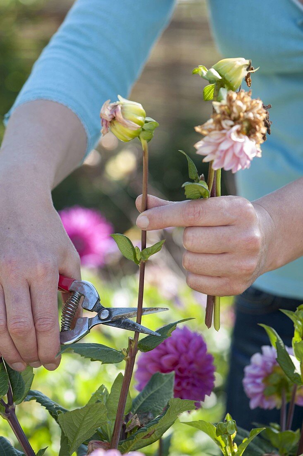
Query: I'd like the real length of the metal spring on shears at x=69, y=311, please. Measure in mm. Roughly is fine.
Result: 42 millimeters
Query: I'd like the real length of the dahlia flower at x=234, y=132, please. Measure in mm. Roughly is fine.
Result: 66 millimeters
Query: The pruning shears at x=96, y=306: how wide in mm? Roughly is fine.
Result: 58 millimeters
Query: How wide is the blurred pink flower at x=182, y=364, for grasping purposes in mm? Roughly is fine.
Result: 87 millimeters
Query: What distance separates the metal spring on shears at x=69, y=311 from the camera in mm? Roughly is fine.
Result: 741 millimeters
